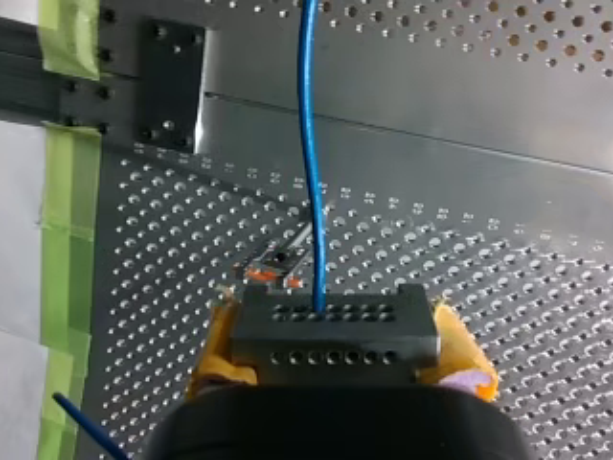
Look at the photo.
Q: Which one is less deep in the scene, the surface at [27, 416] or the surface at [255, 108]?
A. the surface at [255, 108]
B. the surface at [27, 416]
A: A. the surface at [255, 108]
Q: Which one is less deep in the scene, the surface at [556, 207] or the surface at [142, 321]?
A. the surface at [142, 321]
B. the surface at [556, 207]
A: B. the surface at [556, 207]
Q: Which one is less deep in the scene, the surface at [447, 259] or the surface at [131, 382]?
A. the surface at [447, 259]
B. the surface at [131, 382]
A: A. the surface at [447, 259]
